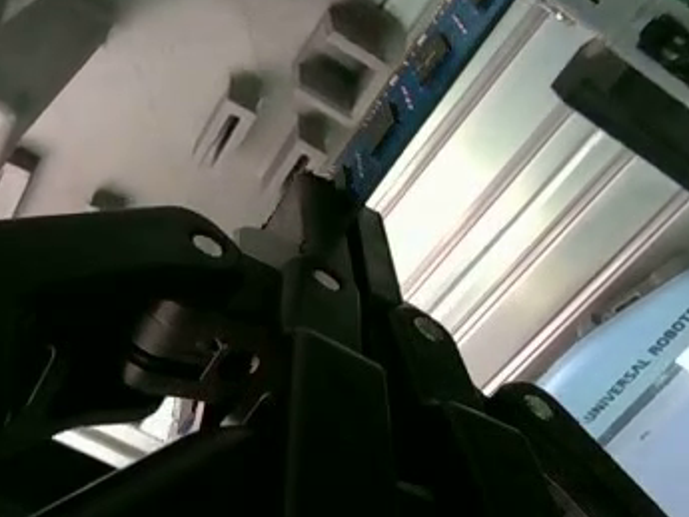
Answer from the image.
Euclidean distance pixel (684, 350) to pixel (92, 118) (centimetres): 30.8
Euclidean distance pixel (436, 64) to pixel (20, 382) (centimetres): 10.2
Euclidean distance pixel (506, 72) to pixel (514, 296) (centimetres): 12.2
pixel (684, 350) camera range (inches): 15.9
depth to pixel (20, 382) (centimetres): 8.1
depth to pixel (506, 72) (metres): 0.368
